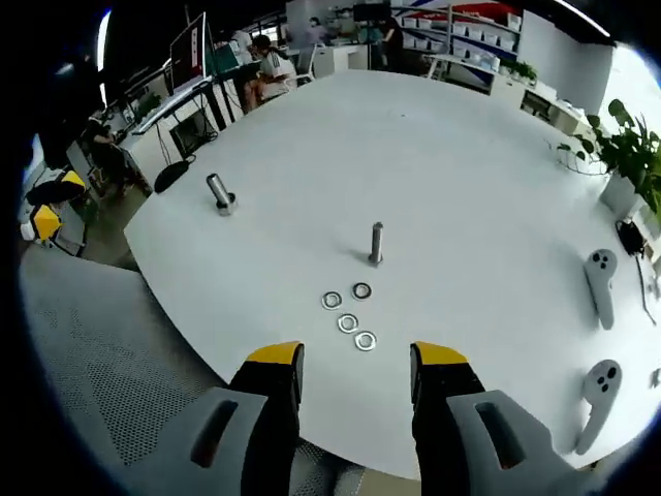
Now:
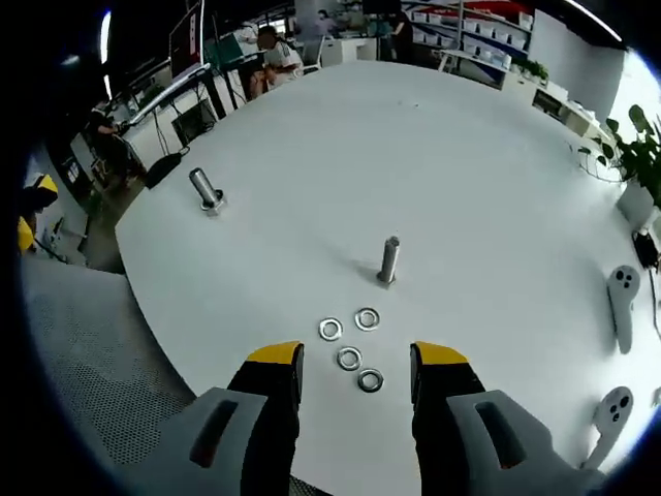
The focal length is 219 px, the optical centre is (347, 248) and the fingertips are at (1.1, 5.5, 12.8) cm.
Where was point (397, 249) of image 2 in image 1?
[381, 231]
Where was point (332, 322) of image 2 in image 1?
[332, 295]
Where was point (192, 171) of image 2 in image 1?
[209, 176]
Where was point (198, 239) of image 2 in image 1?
[212, 236]
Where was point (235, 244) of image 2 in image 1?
[248, 238]
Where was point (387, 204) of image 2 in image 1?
[377, 200]
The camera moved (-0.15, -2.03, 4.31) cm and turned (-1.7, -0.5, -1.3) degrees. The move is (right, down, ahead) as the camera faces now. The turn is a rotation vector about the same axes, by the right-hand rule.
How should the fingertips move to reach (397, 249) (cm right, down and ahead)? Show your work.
Match in image 1: (381, 231)
Lens distortion: small
Without the rotation = (381, 231) rotated by (1.7, 0.5, 1.3) degrees = (384, 225)
Shift in y = 225 − 249 = -24 px
Pixels from centre = 225 − 248 = -23 px
Depth = (focal length × move down − pixels from centre × move ahead) / shift = (219 × (-2.03) − (-23) × 4.31) / (-24) = (-444.57 − (-99.13)) / (-24) = -345.44 / (-24) = 14.4 cm
Right of the camera = (x − centre x) × depth / focal length = (397 − 347) × 14.4 / 219 = 3.3 cm
Down from the camera = (y − centre y) × depth / focal length = (249 − 248) × 14.4 / 219 = 0.1 cm
From the fingertips = (right, down, depth) − fingertips = (3.3, 0.1, 14.4) − (1.1, 5.5, 12.8) = (2.2, -5.4, 1.6) cm
Between the fingers? no
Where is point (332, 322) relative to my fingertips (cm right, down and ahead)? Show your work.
Match in image 1: (332, 295)
Lens distortion: too large to triangulate
Depth by eye ≈ 16.7 cm
Right of the camera ≈ -1.3 cm
Down from the camera ≈ 5.9 cm
From the fingertips = (right, down, depth) − fingertips = (-1.3, 5.9, 16.7) − (1.1, 5.5, 12.8) = (-2.4, 0.4, 3.9) cm
Between the fingers? no
